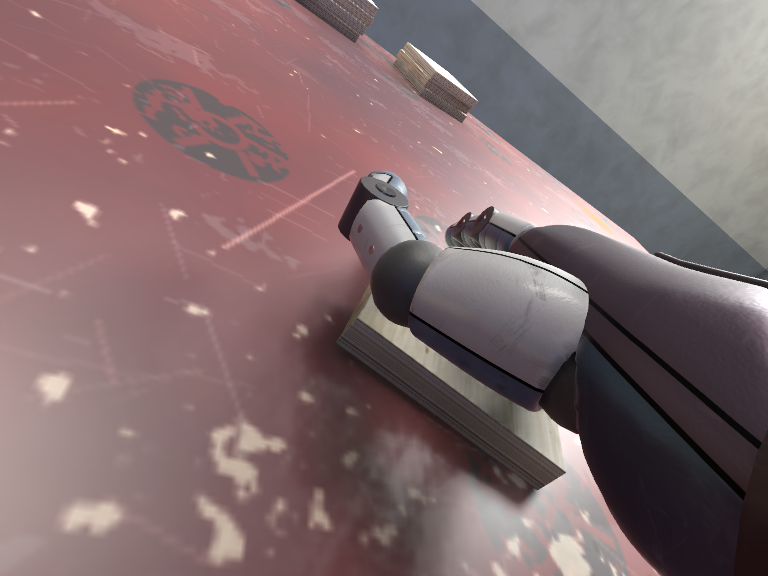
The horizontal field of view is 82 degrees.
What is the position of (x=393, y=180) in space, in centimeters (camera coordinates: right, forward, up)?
(0.3, 12.6, 3.0)

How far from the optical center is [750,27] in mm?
1588

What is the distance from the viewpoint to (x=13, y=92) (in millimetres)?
125

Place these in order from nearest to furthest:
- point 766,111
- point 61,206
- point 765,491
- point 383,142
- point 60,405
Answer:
point 765,491 → point 60,405 → point 61,206 → point 383,142 → point 766,111

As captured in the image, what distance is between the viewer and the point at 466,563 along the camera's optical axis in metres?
0.104

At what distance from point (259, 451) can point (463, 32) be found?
5.525 ft

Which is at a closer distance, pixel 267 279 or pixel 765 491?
pixel 765 491

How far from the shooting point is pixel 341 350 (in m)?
0.131

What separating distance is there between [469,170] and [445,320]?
377mm

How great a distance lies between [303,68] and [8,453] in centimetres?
32.2

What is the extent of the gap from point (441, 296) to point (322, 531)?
53 millimetres

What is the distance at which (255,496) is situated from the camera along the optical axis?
0.086 meters

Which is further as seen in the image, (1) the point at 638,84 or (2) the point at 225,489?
(1) the point at 638,84

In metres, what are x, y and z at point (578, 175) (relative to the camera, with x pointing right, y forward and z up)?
(0.828, 1.894, 0.479)

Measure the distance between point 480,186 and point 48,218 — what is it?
14.11 inches

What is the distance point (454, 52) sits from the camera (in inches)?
60.16

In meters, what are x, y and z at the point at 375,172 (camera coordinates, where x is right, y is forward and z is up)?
(-0.003, 0.132, 0.034)

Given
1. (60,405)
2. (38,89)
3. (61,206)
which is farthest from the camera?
(38,89)

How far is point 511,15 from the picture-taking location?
147.6 cm

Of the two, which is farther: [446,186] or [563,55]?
[563,55]

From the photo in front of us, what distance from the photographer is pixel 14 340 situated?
0.261ft

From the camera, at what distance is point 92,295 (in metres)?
0.095

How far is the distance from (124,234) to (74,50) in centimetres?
9.6
